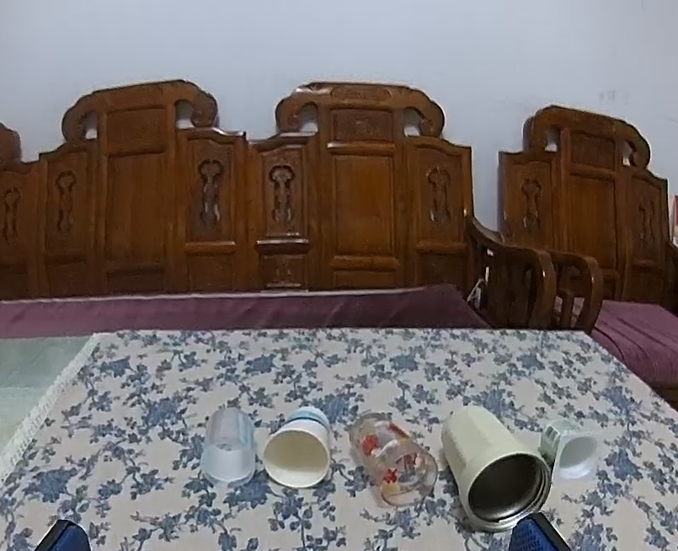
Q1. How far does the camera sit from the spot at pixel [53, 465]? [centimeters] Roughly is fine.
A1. 51 centimeters

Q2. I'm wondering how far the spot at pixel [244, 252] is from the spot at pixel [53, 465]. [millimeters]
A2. 1090 millimeters

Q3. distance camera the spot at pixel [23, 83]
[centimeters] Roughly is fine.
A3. 148 centimeters

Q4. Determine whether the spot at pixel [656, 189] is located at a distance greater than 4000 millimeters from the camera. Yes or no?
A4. no

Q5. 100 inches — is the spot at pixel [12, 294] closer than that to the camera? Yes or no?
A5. yes

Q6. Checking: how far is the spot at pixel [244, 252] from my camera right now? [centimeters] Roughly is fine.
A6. 156 centimeters

